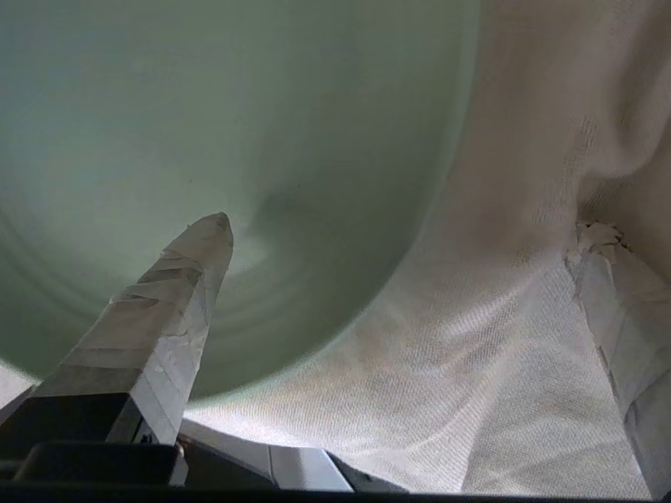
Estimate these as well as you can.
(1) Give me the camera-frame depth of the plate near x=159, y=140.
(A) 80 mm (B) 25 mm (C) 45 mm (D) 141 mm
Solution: D
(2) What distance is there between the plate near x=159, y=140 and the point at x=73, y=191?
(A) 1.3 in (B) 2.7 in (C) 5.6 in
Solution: A
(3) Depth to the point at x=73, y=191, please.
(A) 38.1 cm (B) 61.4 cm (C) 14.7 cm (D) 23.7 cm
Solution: C
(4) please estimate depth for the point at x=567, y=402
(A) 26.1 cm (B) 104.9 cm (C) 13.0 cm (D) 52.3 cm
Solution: C
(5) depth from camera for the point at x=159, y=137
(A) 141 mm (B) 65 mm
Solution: A
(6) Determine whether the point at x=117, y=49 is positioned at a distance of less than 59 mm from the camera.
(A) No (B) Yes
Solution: A
